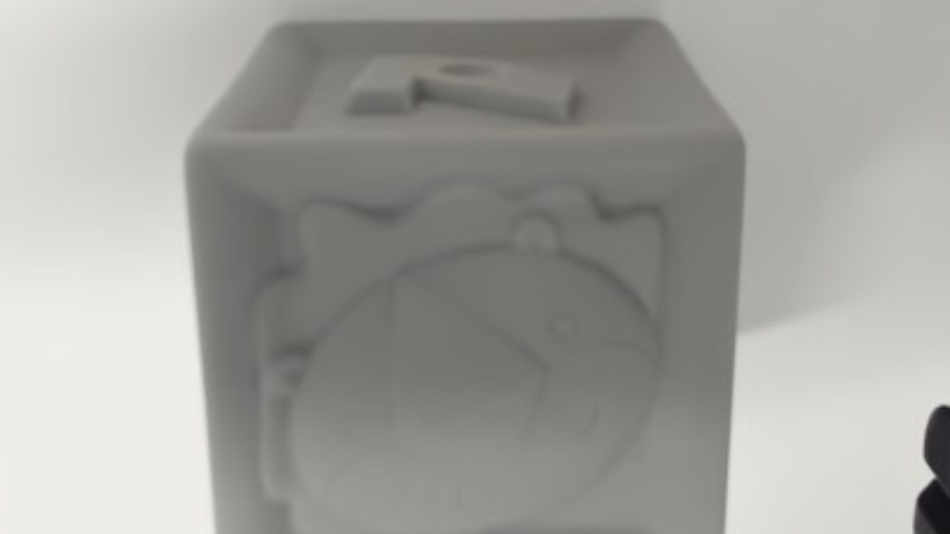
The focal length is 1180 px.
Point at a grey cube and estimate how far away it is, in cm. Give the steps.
Position in the image: (466, 230)
Edge pixels: (201, 316), (736, 312)
Size in the image = √((736 - 201)² + (316 - 312)²) = 535 px
Real size ≈ 5.4 cm
Depth = focal length · real size / size in the image = 1180 · 5.4 / 535 = 11.9 cm
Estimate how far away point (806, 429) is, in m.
0.18
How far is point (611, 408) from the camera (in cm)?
12.2
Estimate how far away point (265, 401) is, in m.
0.12
